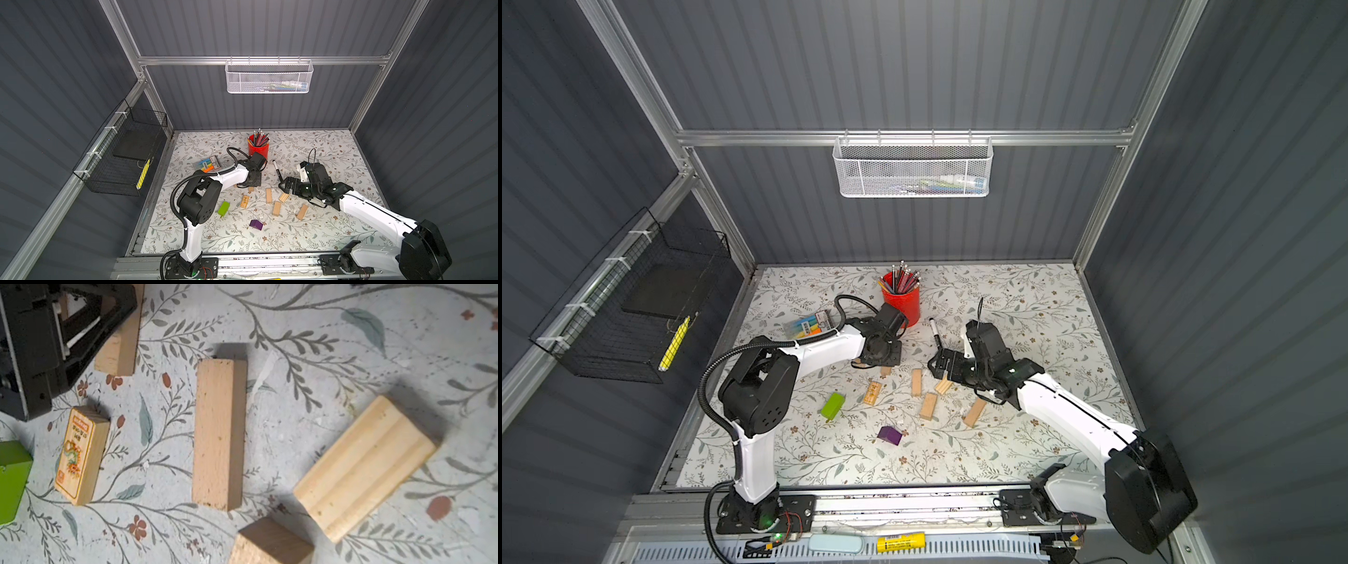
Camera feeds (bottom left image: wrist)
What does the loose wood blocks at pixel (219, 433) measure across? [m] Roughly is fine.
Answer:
0.03
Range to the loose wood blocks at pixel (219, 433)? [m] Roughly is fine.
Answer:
0.22
